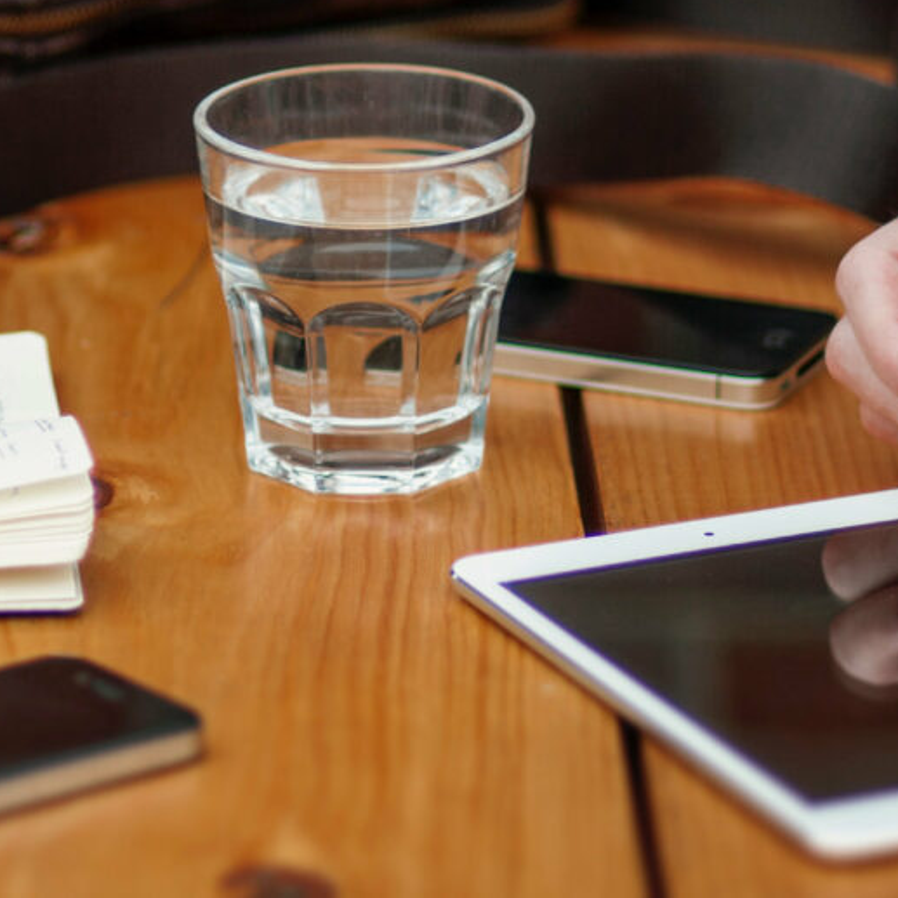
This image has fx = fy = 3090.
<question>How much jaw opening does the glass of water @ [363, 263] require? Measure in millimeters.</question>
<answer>70 millimeters</answer>
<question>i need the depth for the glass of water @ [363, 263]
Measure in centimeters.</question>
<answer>70.6 centimeters</answer>
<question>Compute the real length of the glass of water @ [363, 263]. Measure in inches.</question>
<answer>4.0 inches</answer>
